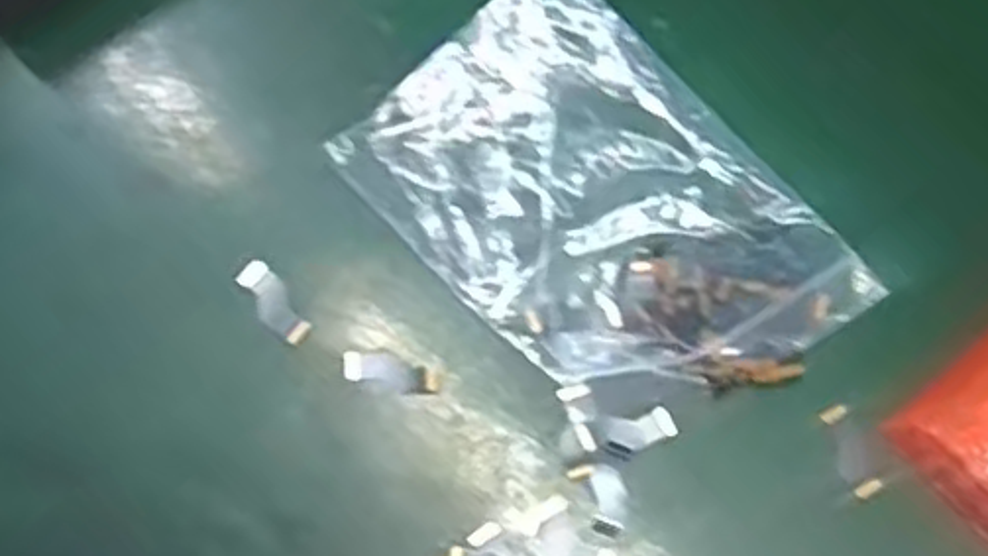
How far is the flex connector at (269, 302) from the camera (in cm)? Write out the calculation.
Edge pixels: (247, 262), (300, 344)
Actual size ≈ 2.9 cm
Size in the image = √((300 - 247)² + (344 - 262)²) = 98 px
Focal length ≈ 1090 px
Depth = focal length × actual size / size in the image = 1090 × 2.9 / 98 = 32.3 cm
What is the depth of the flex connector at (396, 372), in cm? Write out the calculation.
Edge pixels: (342, 361), (439, 384)
Actual size ≈ 2.9 cm
Size in the image = √((439 - 342)² + (384 - 361)²) = 100 px
Depth = focal length × actual size / size in the image = 1090 × 2.9 / 100 = 31.6 cm
